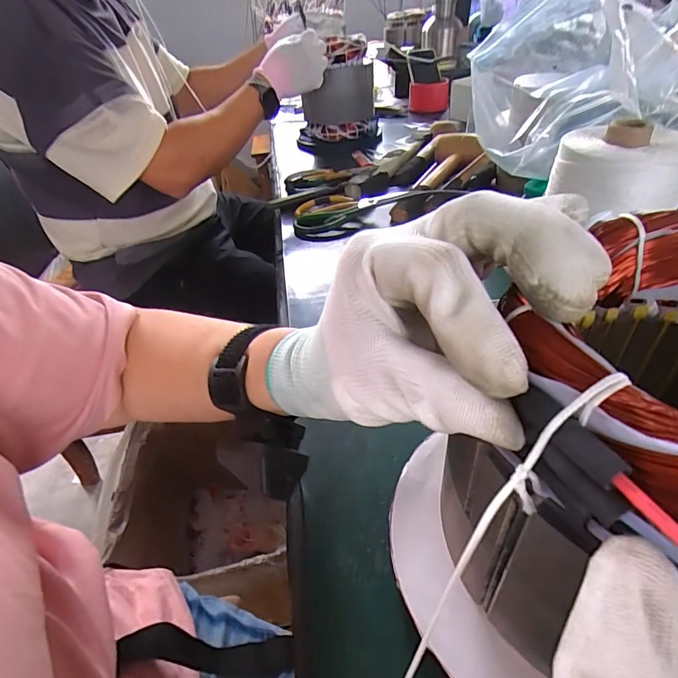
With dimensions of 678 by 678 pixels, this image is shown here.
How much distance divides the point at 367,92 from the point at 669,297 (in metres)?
0.86

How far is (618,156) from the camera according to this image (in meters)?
0.32

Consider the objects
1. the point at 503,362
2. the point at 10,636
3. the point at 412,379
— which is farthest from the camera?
the point at 10,636

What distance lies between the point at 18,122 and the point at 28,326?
584 mm

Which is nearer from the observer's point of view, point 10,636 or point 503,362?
point 503,362

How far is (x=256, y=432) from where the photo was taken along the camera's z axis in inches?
10.34

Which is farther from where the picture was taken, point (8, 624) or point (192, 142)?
point (192, 142)

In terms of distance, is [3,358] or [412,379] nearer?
[412,379]

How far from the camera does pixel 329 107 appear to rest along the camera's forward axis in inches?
37.26

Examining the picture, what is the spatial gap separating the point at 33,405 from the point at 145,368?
6.9cm

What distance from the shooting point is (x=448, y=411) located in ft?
0.45

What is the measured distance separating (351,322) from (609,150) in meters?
0.30

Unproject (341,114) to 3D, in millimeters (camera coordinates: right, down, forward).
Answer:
(6, -510, 955)

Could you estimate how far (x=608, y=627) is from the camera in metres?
0.09

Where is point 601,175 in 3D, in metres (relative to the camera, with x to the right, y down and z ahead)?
(0.205, -0.128, 0.330)

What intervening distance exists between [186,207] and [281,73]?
0.33 meters

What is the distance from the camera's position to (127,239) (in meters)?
0.81

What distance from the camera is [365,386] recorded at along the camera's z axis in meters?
0.16

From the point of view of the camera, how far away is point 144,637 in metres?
0.33

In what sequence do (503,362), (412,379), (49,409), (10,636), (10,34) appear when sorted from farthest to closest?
1. (10,34)
2. (49,409)
3. (10,636)
4. (412,379)
5. (503,362)

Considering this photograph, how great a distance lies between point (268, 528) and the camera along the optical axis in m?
0.90

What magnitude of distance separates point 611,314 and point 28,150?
0.83m

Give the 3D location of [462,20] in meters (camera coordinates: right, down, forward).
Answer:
(0.351, -0.904, 1.196)
